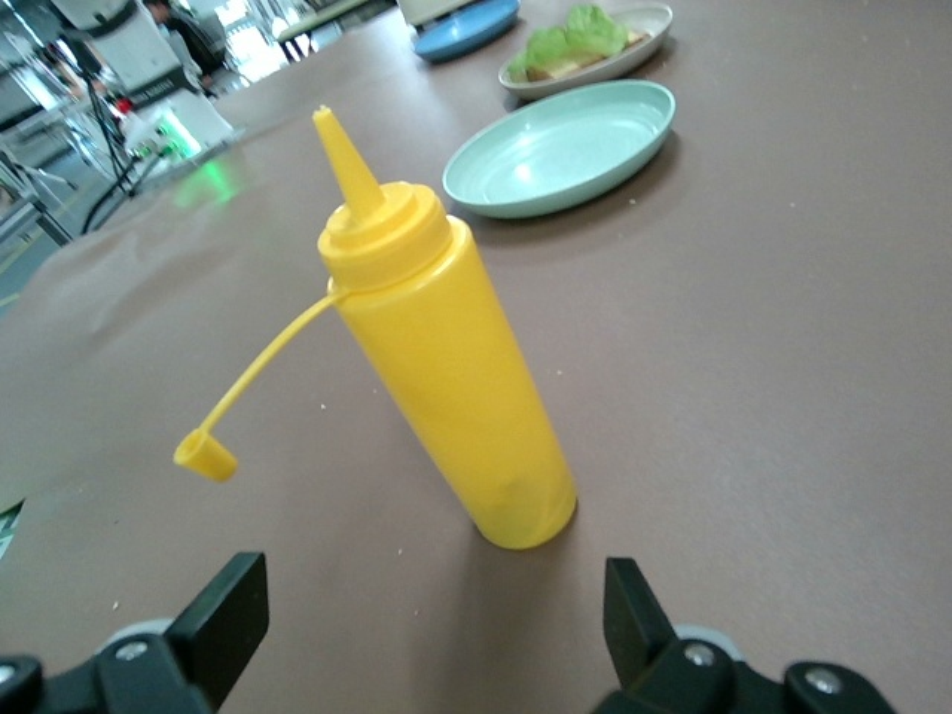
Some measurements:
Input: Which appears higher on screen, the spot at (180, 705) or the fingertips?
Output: The fingertips.
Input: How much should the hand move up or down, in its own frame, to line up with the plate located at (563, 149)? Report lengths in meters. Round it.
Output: Up 0.20 m.
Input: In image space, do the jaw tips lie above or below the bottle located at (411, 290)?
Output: Below.
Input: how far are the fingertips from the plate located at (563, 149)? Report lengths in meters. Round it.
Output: About 0.43 m.
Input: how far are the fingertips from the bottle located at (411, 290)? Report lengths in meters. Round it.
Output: About 0.08 m.
